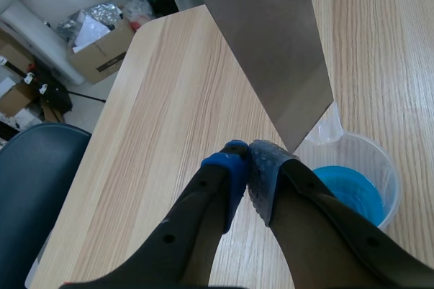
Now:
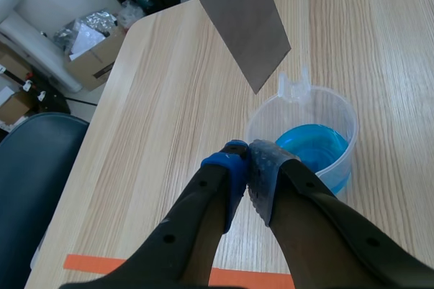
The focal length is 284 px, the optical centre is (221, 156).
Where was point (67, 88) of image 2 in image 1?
[69, 80]
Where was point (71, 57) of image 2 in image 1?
[75, 49]
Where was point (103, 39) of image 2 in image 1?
[107, 32]
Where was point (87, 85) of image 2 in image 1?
[90, 79]
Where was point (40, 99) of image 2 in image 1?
[42, 92]
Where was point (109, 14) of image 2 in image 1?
[115, 6]
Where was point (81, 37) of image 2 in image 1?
[85, 29]
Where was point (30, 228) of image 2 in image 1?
[25, 244]
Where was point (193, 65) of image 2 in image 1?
[204, 79]
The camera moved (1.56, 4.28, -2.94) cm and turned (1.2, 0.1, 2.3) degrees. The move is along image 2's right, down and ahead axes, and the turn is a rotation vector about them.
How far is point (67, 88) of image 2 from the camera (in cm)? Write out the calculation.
Same point in image 1: (69, 80)
Lens distortion: small
With the camera's turn undone = (69, 80) rotated by (-1.2, -0.1, -2.3) degrees = (66, 92)
Parallax in y = 92 − 88 = 4 px, too small to triangulate
Depth by eye ≈ 207.7 cm
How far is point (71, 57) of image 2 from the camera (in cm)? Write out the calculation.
Same point in image 1: (75, 49)
Lens distortion: small
With the camera's turn undone = (75, 49) rotated by (-1.2, -0.1, -2.3) degrees = (71, 62)
Parallax in y = 62 − 57 = 5 px, too small to triangulate
Depth by eye ≈ 191.7 cm
